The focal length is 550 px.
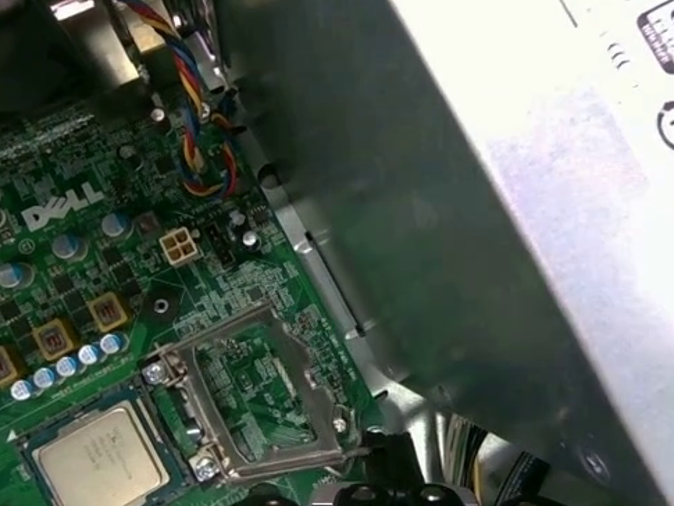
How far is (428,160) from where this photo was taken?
0.076m

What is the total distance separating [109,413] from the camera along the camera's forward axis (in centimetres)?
18.0

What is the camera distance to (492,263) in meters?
0.073

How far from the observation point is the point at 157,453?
0.183 metres

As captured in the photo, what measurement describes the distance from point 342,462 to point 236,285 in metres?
0.073

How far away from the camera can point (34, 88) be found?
0.451 ft

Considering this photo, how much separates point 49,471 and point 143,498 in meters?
0.031

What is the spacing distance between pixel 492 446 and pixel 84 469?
144 millimetres

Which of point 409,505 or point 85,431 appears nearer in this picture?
point 409,505

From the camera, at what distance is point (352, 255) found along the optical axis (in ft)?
0.511

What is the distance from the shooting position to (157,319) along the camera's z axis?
19.2 centimetres

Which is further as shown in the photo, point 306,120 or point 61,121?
point 61,121

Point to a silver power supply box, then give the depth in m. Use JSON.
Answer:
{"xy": [535, 173], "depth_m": 0.063}

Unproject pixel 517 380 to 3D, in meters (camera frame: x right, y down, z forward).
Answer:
(0.028, 0.020, 0.085)

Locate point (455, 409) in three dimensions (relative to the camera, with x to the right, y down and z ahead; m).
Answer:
(0.029, 0.038, 0.133)

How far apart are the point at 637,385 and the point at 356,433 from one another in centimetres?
14.7

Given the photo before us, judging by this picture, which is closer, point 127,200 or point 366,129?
point 366,129

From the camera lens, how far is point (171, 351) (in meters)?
0.189
